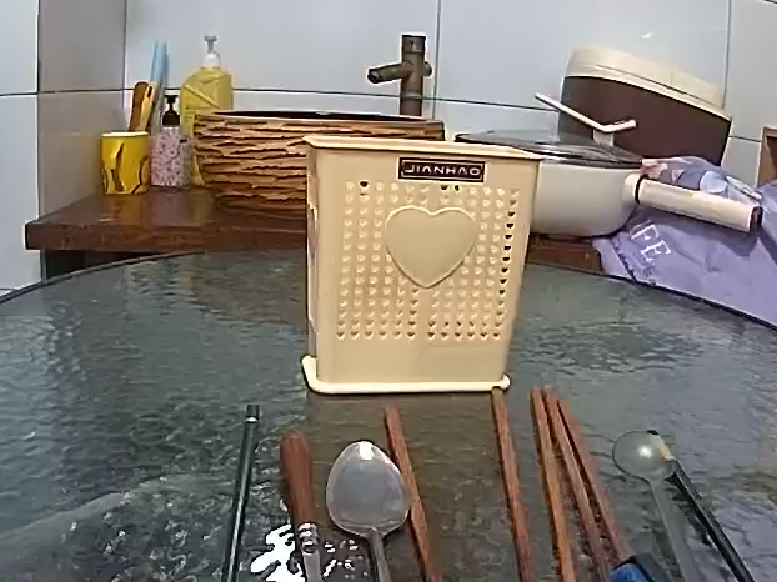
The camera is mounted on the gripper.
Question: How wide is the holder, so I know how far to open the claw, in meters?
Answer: 0.135

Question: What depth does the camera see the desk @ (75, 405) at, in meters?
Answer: 0.457

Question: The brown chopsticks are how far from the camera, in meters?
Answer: 0.336

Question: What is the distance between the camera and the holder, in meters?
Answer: 0.460

